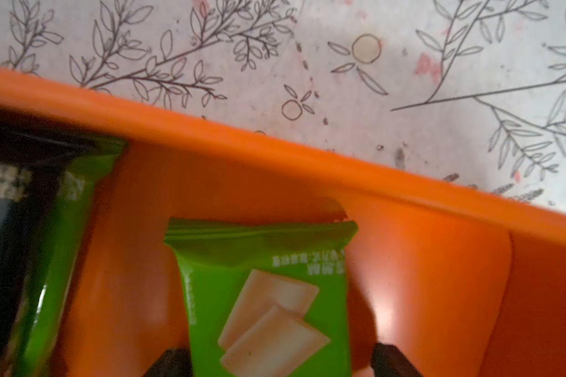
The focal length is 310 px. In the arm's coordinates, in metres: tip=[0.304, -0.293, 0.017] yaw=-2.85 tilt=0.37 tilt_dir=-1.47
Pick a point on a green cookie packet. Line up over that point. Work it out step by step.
Green cookie packet: pixel (268, 326)
Spot straight below the gripper: (273, 357)
Error right in the image ≈ -0.002 m
Error up in the image ≈ 0.018 m
Image right, in the arm's axes = (cos(yaw), sin(yaw)) = (cos(-2.85), sin(-2.85)) = (-0.958, -0.287)
Image up, in the arm's axes = (-sin(yaw), cos(yaw)) = (0.287, -0.958)
Move = error right × image right + error up × image up = -0.002 × (-0.958, -0.287) + 0.018 × (0.287, -0.958) = (0.007, -0.017) m
New position = tip + move = (0.304, -0.293) + (0.007, -0.017) = (0.311, -0.310) m
Length of the move = √(0.007² + (-0.017)²) = 0.018 m
Lined up already (within 0.02 m)? 0.018 < 0.02, so yes
